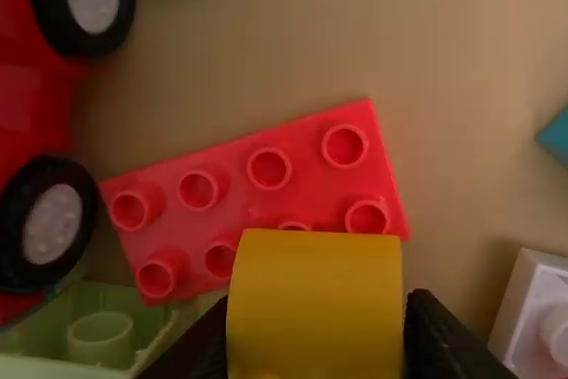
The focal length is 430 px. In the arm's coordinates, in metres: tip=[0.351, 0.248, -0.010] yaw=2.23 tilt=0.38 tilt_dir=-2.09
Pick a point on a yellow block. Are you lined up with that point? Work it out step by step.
Yellow block: pixel (316, 306)
Where the gripper would land: (326, 317)
Gap right in the image ≈ 0.002 m
Gap up in the image ≈ 0.010 m
Image right, in the arm's axes = (cos(yaw), sin(yaw)) = (cos(2.23), sin(2.23)) = (-0.612, 0.790)
Image up, in the arm's axes = (-sin(yaw), cos(yaw)) = (-0.790, -0.612)
Move = gap right × image right + gap up × image up = 0.002 × (-0.612, 0.790) + 0.010 × (-0.790, -0.612) = (-0.009, -0.005) m
New position = tip + move = (0.351, 0.248) + (-0.009, -0.005) = (0.342, 0.243) m
Length of the move = √((-0.009)² + (-0.005)²) = 0.010 m
Lined up (within 0.02 m)? 0.010 < 0.02, so yes
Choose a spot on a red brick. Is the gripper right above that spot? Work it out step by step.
Red brick: pixel (268, 167)
Where the gripper would land: (326, 317)
Gap right in the image ≈ -0.011 m
Gap up in the image ≈ 0.034 m
Image right, in the arm's axes = (cos(yaw), sin(yaw)) = (cos(2.23), sin(2.23)) = (-0.612, 0.790)
Image up, in the arm's axes = (-sin(yaw), cos(yaw)) = (-0.790, -0.612)
Move = gap right × image right + gap up × image up = -0.011 × (-0.612, 0.790) + 0.034 × (-0.790, -0.612) = (-0.020, -0.029) m
New position = tip + move = (0.351, 0.248) + (-0.020, -0.029) = (0.331, 0.219) m
Length of the move = √((-0.020)² + (-0.029)²) = 0.035 m
Lined up (within 0.02 m)? 0.035 ≥ 0.02, so no
